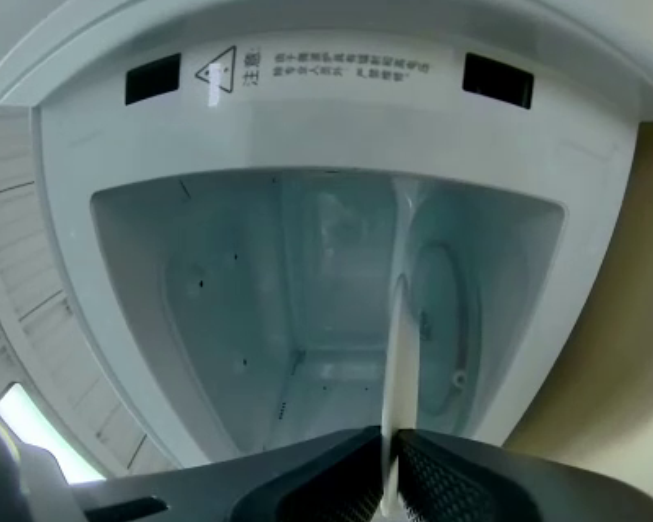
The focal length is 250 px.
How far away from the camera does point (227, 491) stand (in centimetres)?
4.6

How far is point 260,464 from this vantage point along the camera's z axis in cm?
6.2

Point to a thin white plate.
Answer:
(395, 327)

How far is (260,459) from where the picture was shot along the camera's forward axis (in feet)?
0.214

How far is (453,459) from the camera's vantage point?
5.5 cm

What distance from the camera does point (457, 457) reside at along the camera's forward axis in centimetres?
5.5

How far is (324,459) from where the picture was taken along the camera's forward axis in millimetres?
65
